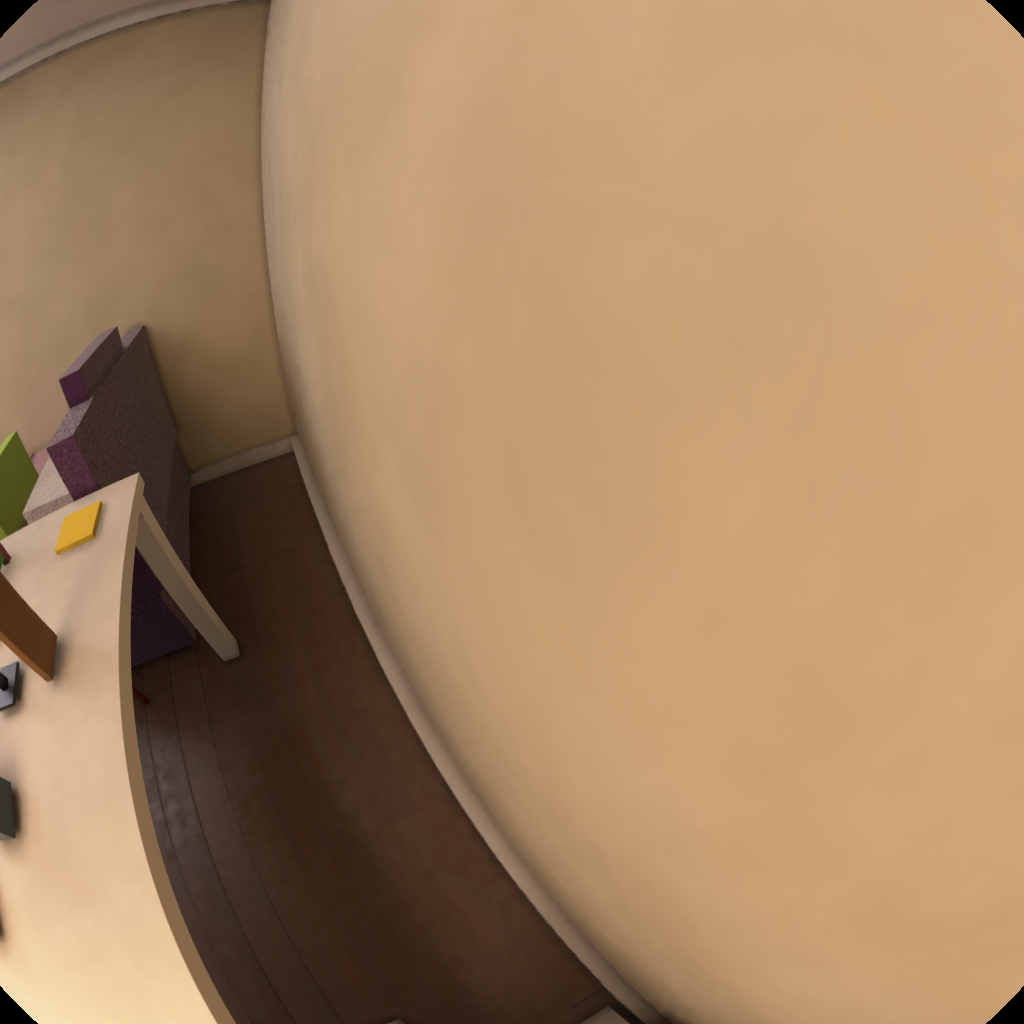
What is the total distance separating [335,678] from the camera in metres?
1.259

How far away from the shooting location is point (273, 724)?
1.096 m

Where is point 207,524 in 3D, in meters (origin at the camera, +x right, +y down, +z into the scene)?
(-1.502, 0.062, 1.699)

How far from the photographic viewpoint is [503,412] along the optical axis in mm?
207

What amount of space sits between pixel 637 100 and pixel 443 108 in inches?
5.38

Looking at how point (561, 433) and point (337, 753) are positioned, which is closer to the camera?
point (561, 433)

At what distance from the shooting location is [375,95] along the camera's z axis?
0.649 feet

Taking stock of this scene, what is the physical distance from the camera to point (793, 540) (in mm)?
98

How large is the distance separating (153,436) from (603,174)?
192.6 centimetres

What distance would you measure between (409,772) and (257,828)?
20.82 inches

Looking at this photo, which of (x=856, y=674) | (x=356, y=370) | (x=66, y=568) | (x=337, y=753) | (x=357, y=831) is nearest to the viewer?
(x=856, y=674)

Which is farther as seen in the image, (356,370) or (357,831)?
(357,831)

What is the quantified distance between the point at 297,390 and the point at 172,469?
2.945 ft

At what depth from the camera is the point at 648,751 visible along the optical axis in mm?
192

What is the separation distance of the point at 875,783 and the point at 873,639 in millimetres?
59

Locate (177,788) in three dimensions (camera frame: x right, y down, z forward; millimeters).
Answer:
(-1082, 894, 840)

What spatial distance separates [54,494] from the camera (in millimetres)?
820

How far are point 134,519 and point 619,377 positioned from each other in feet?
3.493

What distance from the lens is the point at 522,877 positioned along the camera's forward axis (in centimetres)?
79.8

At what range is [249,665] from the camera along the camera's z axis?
4.046ft

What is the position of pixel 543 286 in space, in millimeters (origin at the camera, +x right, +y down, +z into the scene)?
(12, -89, 149)

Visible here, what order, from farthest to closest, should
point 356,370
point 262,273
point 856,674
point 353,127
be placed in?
point 262,273, point 356,370, point 353,127, point 856,674

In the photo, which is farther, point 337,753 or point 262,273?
point 262,273
